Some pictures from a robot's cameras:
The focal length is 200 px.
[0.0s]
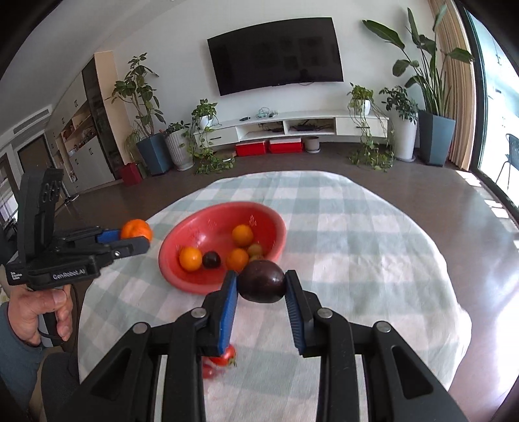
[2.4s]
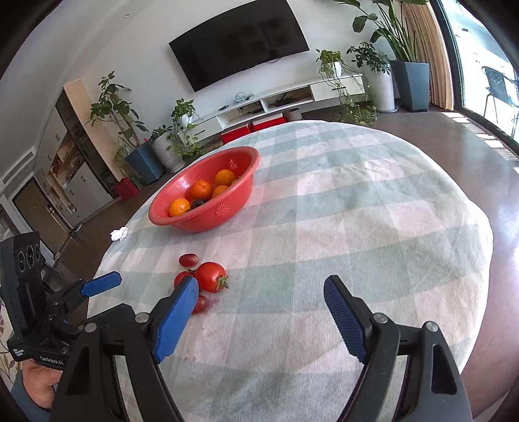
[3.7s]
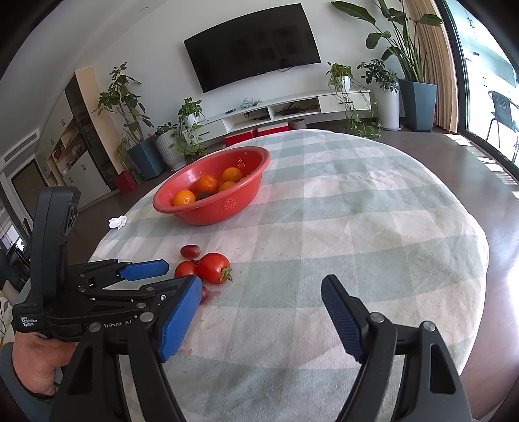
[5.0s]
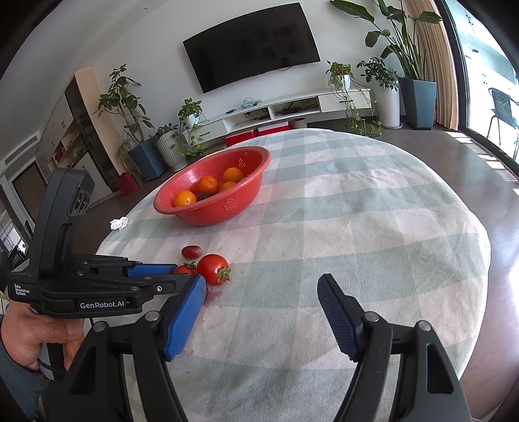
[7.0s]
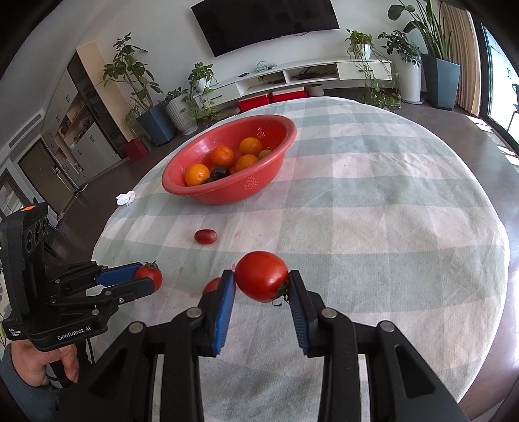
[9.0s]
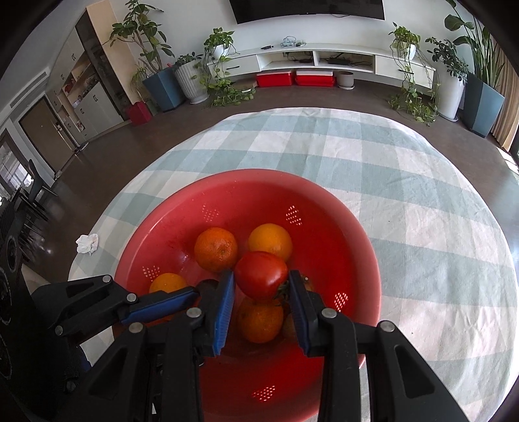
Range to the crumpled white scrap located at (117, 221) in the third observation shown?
I'd say 38.0 cm.
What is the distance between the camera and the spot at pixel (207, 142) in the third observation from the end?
It's roughly 211.8 cm from the lens.
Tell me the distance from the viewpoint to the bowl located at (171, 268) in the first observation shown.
26.3 cm from the camera.
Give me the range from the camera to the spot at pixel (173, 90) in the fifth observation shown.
I'd say 190.3 cm.
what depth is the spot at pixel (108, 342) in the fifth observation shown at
Maybe 16.5 cm.
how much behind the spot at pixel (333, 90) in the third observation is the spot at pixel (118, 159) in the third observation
Around 92.4 cm, I think.
